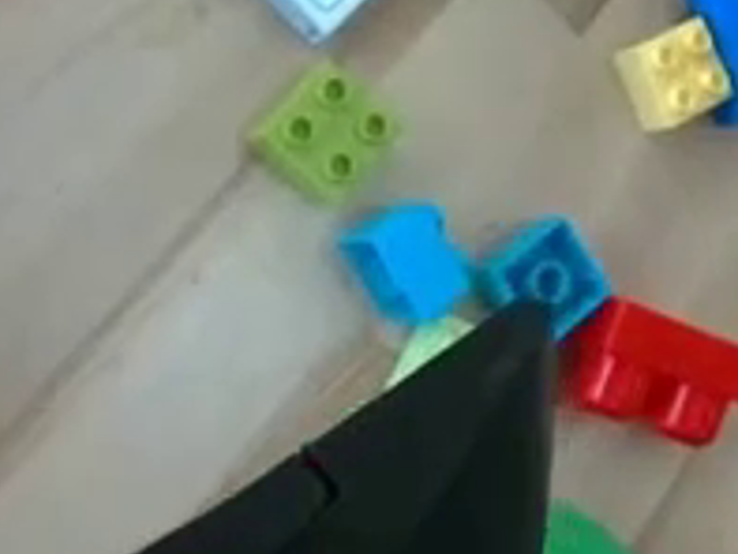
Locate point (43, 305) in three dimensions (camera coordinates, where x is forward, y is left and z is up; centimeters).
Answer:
(37.4, 8.8, -0.6)

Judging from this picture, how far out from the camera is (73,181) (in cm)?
37.6

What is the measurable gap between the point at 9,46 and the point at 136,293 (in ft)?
0.26

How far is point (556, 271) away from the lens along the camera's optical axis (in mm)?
404

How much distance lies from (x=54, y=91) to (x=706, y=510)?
0.26 metres

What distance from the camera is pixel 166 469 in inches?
15.11

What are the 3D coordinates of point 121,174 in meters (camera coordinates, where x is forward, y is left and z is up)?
(0.380, 0.069, 0.031)

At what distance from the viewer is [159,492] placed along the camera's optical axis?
384 millimetres

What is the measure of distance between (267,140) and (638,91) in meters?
0.13

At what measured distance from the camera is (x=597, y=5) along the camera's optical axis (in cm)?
43.0

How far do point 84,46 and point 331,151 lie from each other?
0.250 feet

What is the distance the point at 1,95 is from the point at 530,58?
0.17 m

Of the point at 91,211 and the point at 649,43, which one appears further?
the point at 649,43

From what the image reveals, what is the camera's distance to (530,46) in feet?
1.38

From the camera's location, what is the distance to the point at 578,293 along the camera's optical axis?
40.7 centimetres

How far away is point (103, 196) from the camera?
1.242 ft

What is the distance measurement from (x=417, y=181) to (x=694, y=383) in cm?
11.6

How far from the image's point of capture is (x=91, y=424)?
0.38 meters

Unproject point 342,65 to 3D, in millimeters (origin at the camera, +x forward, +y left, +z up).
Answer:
(400, 8, 68)

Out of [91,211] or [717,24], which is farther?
[717,24]
